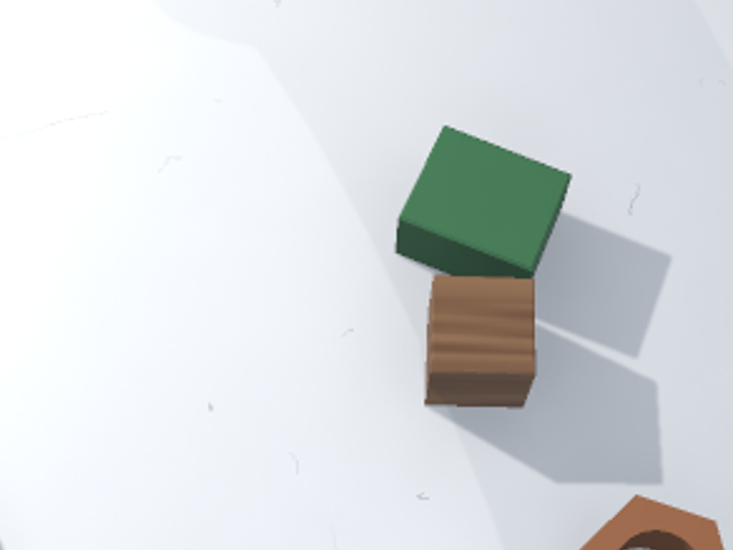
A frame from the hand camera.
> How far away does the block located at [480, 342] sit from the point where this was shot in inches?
14 inches
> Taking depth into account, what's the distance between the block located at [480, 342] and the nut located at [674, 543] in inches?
3 inches
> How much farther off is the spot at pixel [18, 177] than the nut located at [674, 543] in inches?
2 inches
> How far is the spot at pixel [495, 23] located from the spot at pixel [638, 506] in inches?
7 inches
